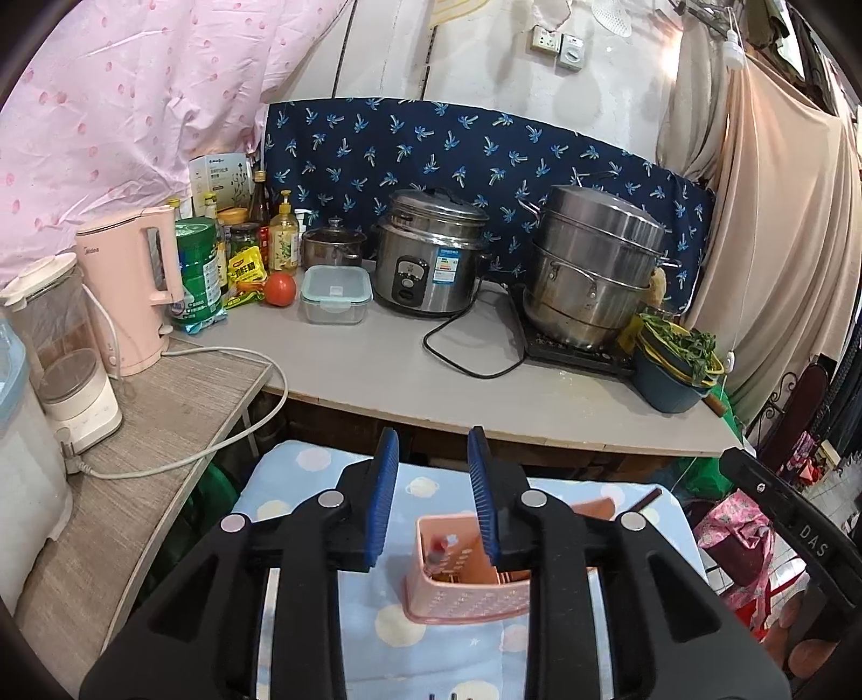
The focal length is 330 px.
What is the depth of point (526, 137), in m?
0.740
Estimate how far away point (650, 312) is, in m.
0.724
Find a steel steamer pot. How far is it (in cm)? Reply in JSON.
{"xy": [597, 256], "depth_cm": 54.8}
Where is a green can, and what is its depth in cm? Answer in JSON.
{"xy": [195, 234], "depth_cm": 44.5}
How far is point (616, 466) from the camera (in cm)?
69.0
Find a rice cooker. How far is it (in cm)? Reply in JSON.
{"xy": [432, 258], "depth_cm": 65.8}
